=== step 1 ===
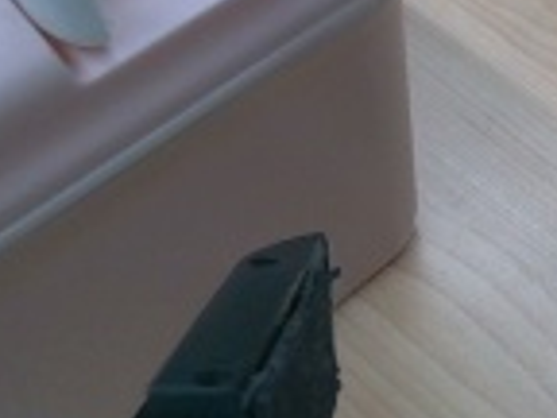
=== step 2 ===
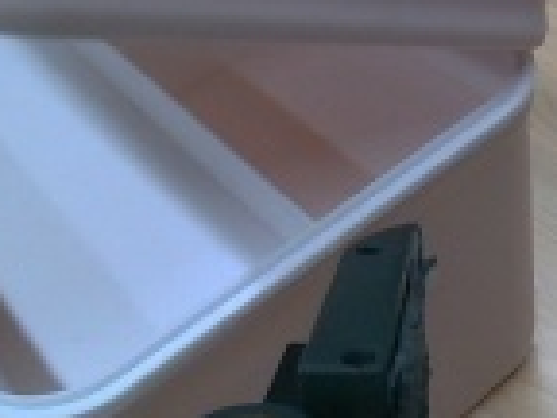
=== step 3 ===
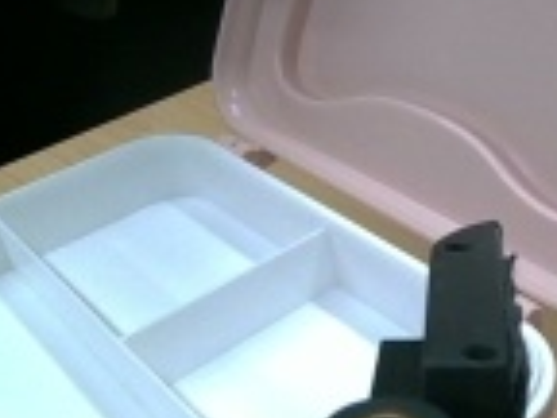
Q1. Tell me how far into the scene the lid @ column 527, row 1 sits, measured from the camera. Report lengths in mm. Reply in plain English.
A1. The camera sees the lid @ column 527, row 1 at a depth of 260 millimetres.

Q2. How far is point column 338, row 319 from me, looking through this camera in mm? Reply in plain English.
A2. In camera coordinates, point column 338, row 319 has a depth of 281 millimetres.

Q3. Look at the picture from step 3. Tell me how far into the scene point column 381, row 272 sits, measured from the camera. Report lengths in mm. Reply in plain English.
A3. From where the picture was taken, point column 381, row 272 is about 270 millimetres away.

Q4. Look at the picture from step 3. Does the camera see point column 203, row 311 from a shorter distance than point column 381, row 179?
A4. yes

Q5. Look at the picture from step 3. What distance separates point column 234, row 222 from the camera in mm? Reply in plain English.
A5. Along the camera's viewing axis, point column 234, row 222 is 337 millimetres out.

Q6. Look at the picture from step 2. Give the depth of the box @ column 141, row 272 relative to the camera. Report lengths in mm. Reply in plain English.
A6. The distance from the camera to the box @ column 141, row 272 comes out to 236 millimetres.

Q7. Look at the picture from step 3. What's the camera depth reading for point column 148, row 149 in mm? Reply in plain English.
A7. From where the picture was taken, point column 148, row 149 is about 356 millimetres away.

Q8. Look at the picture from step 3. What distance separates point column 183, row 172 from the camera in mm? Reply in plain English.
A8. The distance from the camera to point column 183, row 172 comes out to 357 millimetres.

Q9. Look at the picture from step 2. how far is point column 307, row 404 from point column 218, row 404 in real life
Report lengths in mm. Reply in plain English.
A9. The real-world distance between point column 218, row 404 and point column 307, row 404 is approximately 135 millimetres.

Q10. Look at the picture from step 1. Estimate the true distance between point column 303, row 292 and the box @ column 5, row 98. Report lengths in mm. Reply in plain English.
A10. A string stretched from point column 303, row 292 to the box @ column 5, row 98 would measure 85 millimetres.

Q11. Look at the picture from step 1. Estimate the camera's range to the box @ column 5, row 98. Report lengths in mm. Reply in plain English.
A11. From the lens, the box @ column 5, row 98 is about 157 millimetres away.

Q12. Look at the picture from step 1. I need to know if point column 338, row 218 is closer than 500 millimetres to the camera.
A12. yes

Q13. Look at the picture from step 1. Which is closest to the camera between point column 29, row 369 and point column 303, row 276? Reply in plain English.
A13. From the camera's viewpoint, the closer of point column 29, row 369 and point column 303, row 276 is point column 303, row 276.

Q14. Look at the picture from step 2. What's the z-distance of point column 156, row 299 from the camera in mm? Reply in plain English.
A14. The photo places point column 156, row 299 at a depth of 228 millimetres.

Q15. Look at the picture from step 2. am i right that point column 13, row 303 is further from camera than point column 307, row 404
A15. yes

